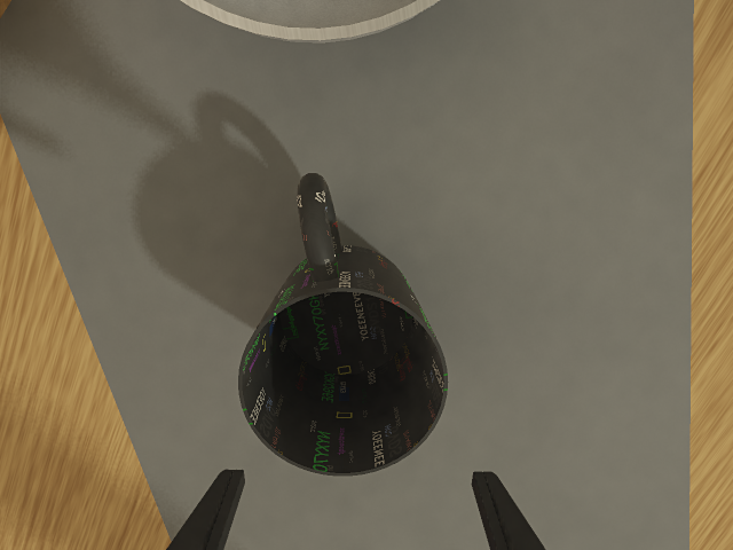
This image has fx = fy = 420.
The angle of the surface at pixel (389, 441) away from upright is 0 degrees.
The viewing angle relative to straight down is 15 degrees.
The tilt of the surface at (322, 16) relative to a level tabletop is 54 degrees.
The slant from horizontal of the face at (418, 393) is 90 degrees.
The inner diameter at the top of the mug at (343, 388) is 6.8 centimetres.
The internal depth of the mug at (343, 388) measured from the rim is 7.1 centimetres.
